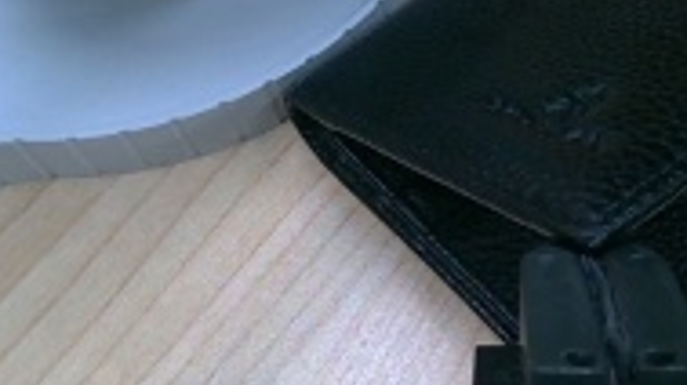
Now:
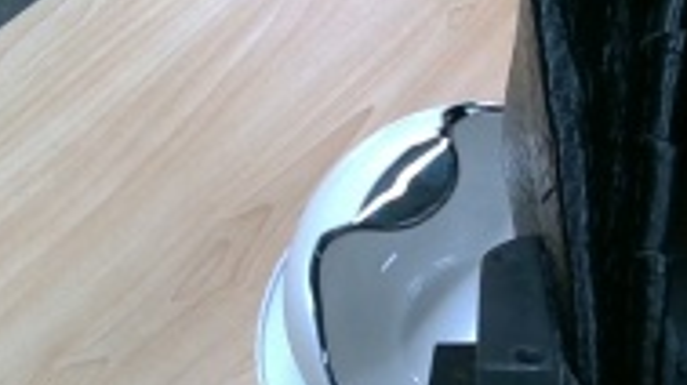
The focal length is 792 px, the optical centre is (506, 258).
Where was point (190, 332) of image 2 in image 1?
out of view
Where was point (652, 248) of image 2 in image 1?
moved
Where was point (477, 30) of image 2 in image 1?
out of view
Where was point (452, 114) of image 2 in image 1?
out of view
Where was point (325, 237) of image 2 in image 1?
out of view
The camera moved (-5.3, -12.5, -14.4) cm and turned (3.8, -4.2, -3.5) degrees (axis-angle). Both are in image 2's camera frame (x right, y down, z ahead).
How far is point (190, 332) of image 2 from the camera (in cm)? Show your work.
In image 1: out of view, so can't triangulate
Depth by eye ≈ 35.0 cm
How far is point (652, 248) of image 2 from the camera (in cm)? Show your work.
In image 1: it moved, so can't triangulate
Depth by eye ≈ 8.8 cm
